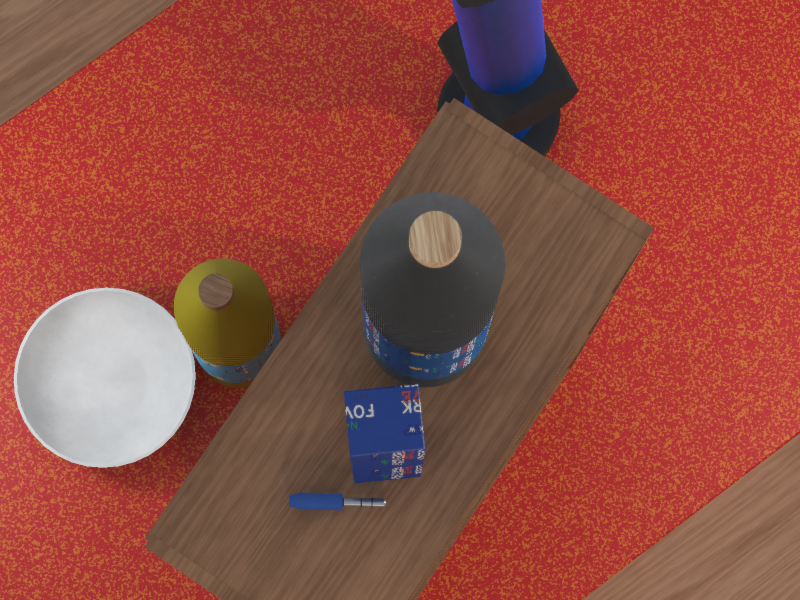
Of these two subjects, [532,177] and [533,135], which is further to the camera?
[533,135]

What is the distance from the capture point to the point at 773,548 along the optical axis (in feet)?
9.07

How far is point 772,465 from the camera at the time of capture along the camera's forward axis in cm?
278.4

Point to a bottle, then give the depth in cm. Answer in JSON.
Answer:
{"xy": [227, 320], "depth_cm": 191.3}

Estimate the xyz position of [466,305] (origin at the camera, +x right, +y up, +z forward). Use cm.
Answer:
(3.9, -0.3, 128.0)

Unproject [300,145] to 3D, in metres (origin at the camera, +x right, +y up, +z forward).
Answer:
(-0.103, 0.159, 2.223)

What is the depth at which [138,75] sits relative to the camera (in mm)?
2235

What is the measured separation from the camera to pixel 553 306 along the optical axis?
5.031ft

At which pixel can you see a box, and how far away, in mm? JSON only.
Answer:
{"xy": [385, 433], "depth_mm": 1333}

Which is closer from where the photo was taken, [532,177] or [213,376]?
[532,177]

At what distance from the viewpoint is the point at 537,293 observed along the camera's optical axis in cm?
153.5

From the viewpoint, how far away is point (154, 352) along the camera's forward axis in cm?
217.6

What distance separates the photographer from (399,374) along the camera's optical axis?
1490 millimetres

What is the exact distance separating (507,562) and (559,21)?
1.850 ft

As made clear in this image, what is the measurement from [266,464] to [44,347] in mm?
702

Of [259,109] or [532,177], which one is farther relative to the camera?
[259,109]

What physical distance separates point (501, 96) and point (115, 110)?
17.90 inches

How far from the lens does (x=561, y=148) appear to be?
7.297 ft

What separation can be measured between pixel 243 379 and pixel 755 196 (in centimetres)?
55.9
